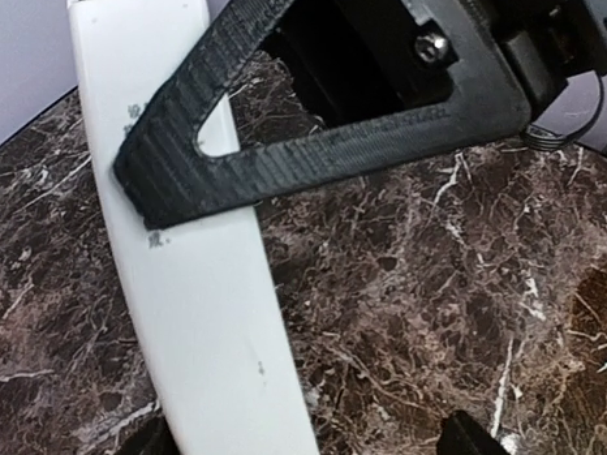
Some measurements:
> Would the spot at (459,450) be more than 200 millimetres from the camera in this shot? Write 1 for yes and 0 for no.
0
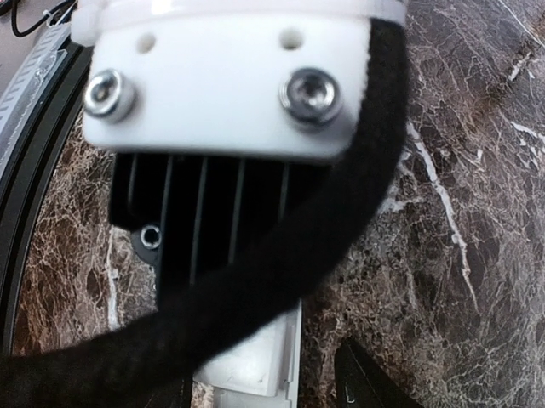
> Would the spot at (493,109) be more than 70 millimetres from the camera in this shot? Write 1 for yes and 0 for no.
1
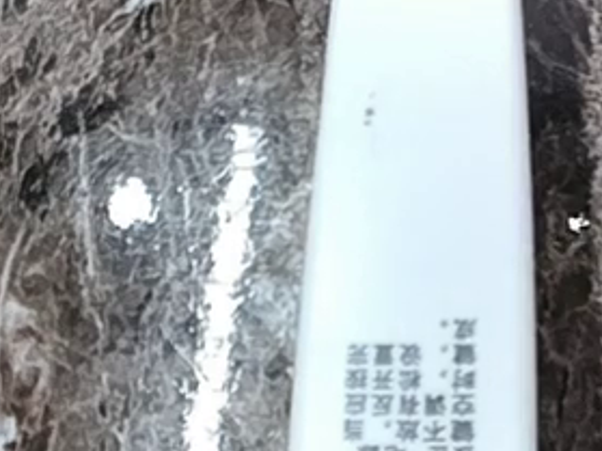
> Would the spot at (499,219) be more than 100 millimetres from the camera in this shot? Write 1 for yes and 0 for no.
0
